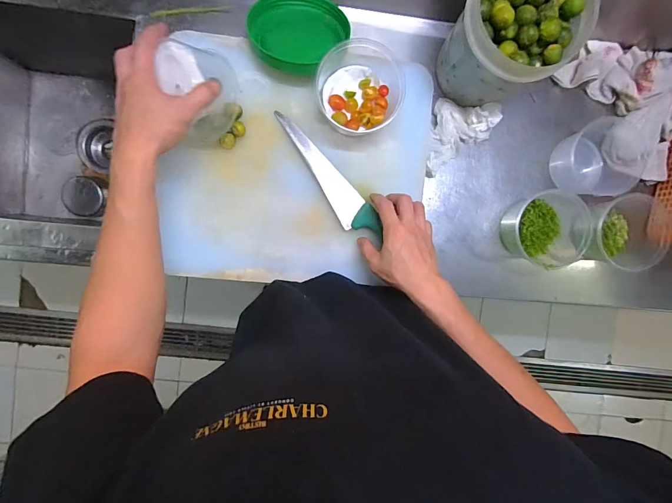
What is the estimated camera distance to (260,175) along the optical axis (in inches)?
19.97

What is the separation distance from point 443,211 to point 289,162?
0.25 meters

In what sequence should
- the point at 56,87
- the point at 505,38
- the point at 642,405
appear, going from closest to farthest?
the point at 505,38 < the point at 56,87 < the point at 642,405

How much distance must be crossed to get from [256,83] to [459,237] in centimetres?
38.2

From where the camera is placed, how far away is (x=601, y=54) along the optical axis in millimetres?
542

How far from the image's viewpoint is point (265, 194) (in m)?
0.51

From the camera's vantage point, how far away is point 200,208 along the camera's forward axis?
50.1 centimetres

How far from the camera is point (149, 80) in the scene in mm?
369

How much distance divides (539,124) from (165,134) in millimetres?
547

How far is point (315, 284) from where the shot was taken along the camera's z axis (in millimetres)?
468

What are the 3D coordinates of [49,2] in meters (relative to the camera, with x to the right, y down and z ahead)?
(-0.398, -0.347, 0.488)

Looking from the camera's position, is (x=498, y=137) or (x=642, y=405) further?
(x=642, y=405)

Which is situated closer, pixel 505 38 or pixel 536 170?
pixel 505 38

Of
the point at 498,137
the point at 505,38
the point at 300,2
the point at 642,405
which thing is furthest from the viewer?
the point at 642,405

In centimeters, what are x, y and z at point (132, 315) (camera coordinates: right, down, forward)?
(-20.2, 6.4, 34.9)

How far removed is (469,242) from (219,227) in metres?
0.39

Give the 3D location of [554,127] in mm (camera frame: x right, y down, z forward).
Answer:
(351, -201, 567)

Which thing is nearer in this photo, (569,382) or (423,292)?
(423,292)

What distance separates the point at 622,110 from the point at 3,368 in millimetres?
2175

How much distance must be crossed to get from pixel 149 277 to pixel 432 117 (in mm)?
449

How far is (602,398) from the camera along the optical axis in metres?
1.42

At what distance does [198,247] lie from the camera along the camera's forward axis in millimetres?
502

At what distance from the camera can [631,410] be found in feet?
4.53
